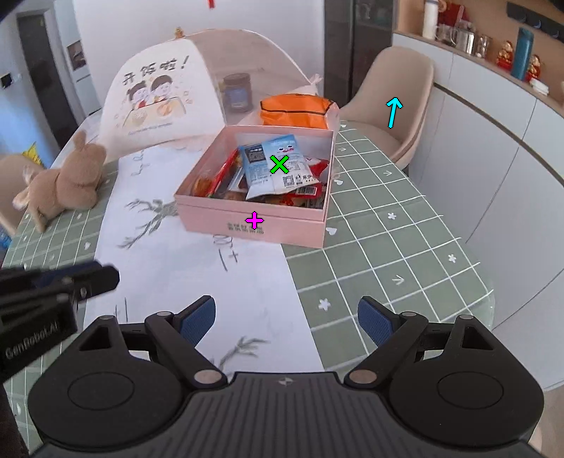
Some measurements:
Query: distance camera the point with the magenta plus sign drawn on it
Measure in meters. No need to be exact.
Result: 0.32m
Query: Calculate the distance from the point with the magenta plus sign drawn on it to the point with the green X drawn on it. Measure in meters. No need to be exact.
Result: 0.08m
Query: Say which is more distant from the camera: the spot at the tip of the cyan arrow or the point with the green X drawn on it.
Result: the spot at the tip of the cyan arrow
